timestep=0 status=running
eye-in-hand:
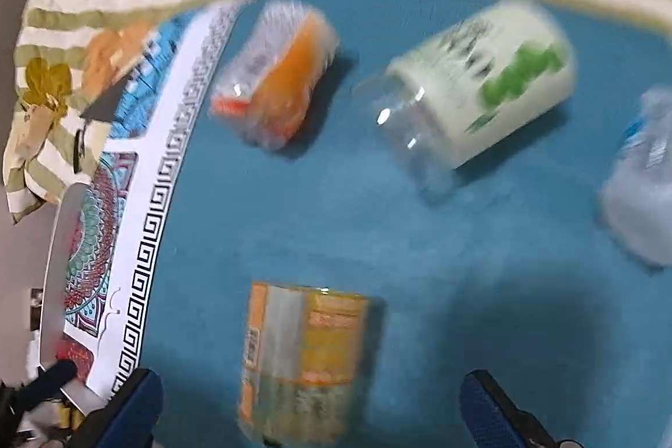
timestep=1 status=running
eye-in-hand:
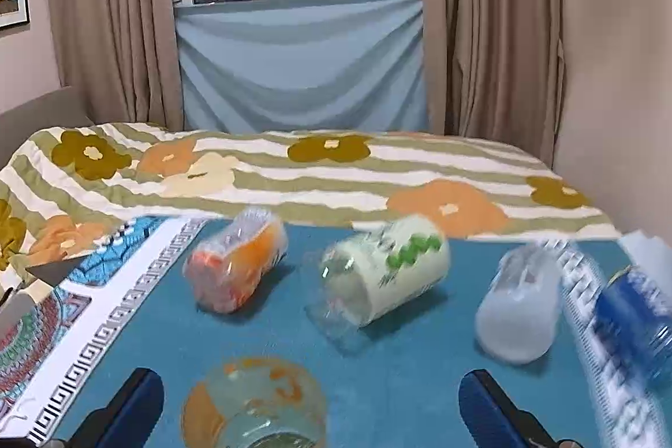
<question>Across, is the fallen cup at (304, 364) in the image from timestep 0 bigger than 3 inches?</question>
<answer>no</answer>
